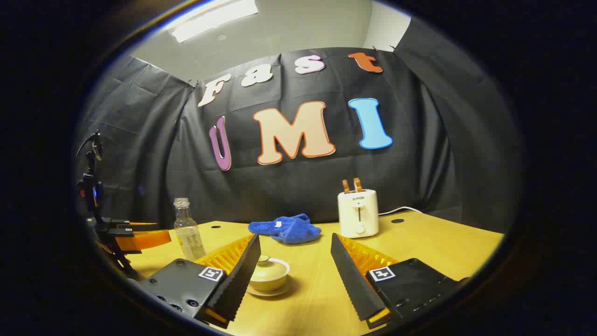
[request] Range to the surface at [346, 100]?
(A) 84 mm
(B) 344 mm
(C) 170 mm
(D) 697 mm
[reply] D
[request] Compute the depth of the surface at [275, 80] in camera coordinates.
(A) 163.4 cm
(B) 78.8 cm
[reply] B
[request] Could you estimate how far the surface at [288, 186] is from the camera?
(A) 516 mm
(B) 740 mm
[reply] B
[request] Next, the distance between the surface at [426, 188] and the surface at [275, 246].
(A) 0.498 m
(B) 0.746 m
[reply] B
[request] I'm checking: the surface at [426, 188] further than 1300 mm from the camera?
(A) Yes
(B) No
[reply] B
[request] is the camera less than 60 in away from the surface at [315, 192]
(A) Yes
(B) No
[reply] A
